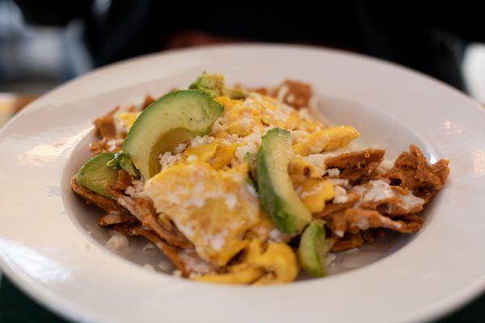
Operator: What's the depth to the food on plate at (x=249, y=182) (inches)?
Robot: 16.0 inches.
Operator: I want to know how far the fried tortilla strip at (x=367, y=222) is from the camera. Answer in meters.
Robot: 0.408 meters.
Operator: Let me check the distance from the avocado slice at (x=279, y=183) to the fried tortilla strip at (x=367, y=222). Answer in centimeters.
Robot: 5.0 centimeters.
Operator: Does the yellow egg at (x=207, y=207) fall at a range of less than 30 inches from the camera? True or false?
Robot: True.
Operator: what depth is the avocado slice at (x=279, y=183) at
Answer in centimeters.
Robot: 39.6 centimeters.
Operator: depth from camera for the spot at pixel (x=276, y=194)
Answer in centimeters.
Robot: 39.0 centimeters.
